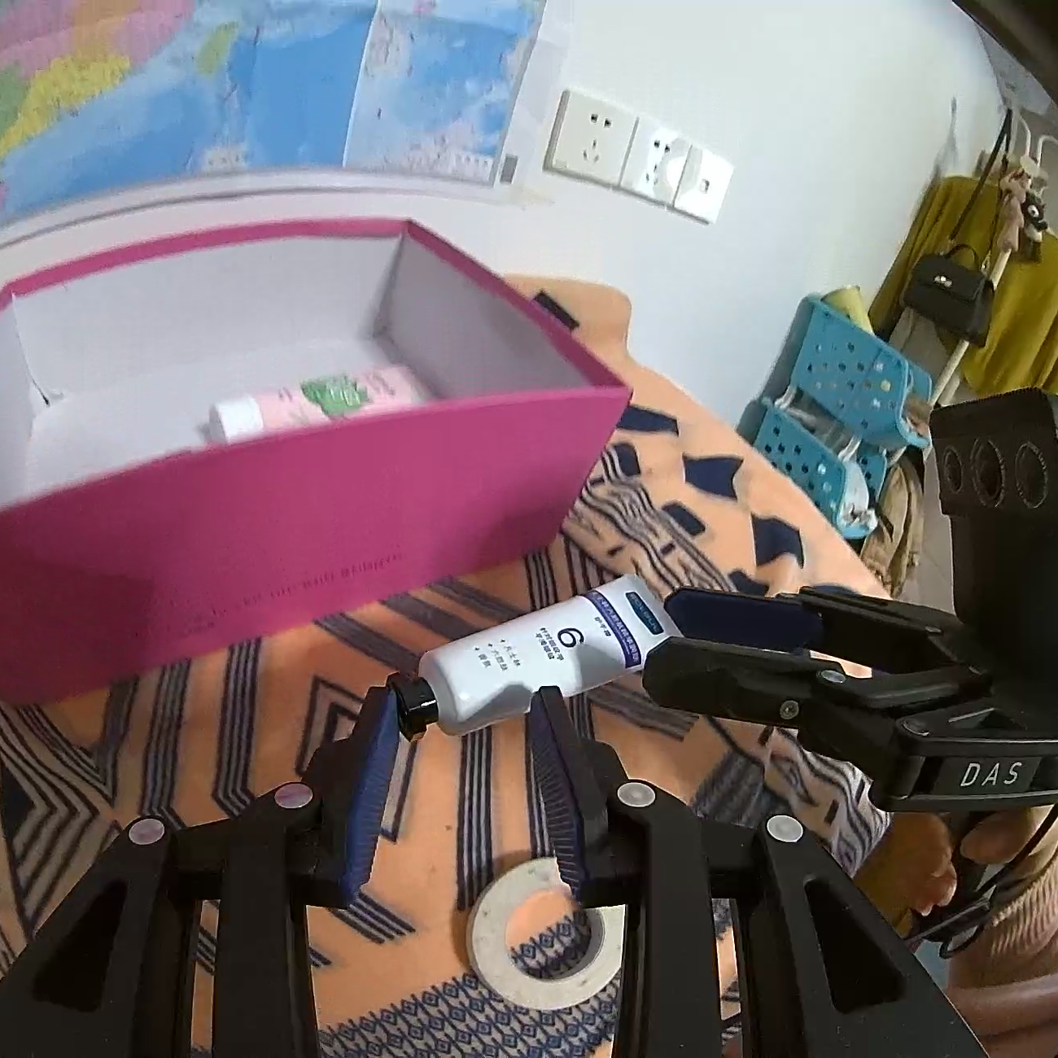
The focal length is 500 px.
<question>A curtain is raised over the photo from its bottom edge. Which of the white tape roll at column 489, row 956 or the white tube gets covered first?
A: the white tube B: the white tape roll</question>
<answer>B</answer>
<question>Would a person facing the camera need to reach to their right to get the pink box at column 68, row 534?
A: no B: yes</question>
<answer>B</answer>
